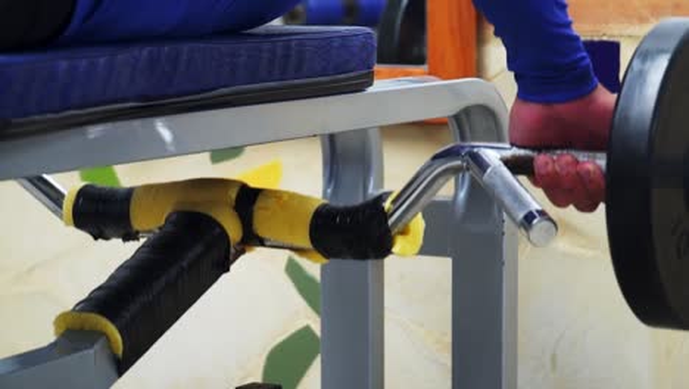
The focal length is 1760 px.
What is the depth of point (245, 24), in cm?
173.3
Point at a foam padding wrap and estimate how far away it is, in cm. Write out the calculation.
Location: (153, 286)
Endpoints: (58, 335), (223, 227)
Apparent size = √((223 − 58)² + (335 − 227)²) = 197 px
Physical size ≈ 19.0 cm
Distance = focal length × physical size ÷ apparent size = 1760 × 19.0 ÷ 197 = 169.7 cm
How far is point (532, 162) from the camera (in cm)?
171.6
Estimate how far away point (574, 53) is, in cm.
171.1
